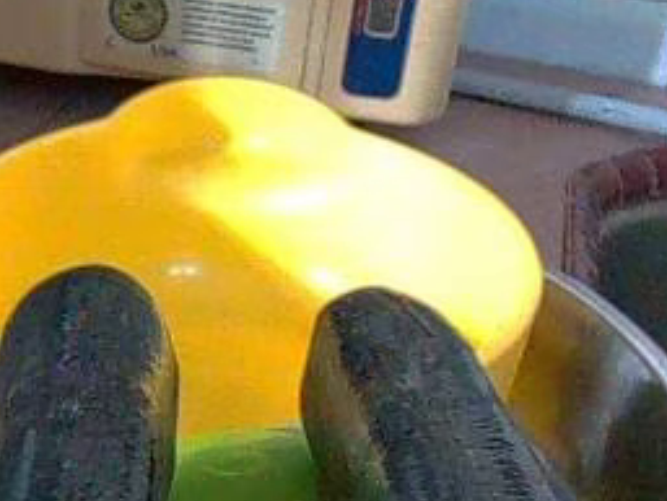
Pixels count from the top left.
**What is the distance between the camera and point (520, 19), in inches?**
18.9 inches

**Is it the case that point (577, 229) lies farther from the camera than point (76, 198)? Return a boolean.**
True

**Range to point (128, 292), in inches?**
3.7 inches

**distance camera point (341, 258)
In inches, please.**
9.8 inches

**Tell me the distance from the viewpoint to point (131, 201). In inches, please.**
9.7 inches

